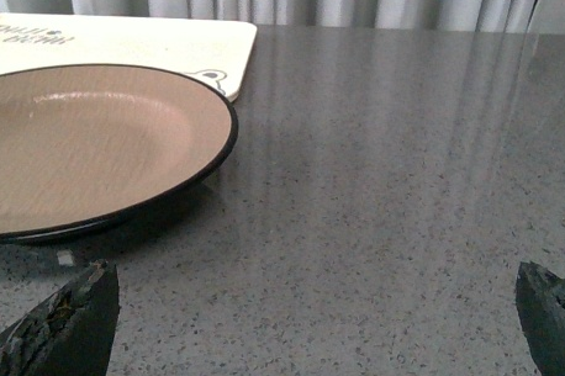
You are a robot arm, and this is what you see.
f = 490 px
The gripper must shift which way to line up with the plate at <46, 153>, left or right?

Left

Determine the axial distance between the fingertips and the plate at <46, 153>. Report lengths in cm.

21.5 centimeters

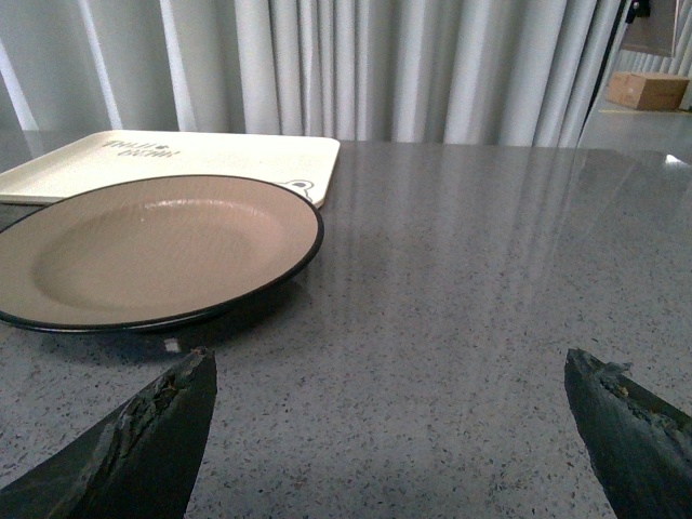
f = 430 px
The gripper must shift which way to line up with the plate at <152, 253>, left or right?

Left

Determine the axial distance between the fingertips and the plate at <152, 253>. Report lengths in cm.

21.5 centimeters

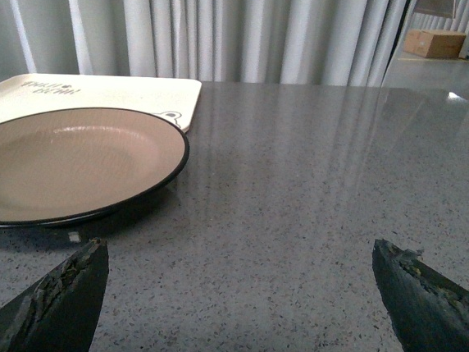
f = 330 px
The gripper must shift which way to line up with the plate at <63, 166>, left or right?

Left

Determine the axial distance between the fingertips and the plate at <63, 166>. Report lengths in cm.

21.5 centimeters

